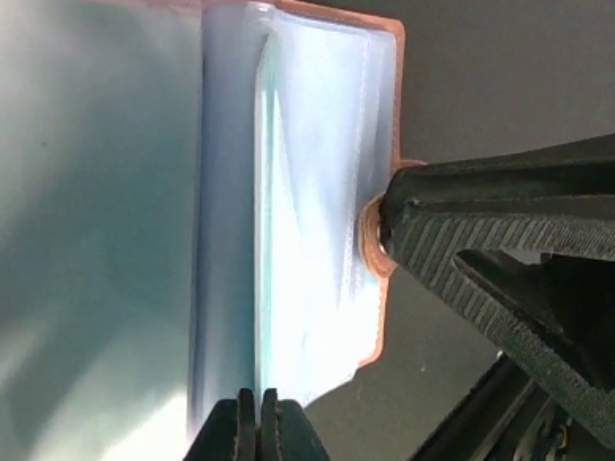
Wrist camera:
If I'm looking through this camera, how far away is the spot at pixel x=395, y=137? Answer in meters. About 0.184 meters
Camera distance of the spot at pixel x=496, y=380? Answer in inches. About 13.3 inches
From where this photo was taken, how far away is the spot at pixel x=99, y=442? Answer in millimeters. About 106 millimeters
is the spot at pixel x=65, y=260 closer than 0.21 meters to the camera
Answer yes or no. Yes
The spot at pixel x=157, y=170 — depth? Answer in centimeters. About 10.9 centimeters
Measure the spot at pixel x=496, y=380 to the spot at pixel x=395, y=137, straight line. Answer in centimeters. About 20.2 centimeters
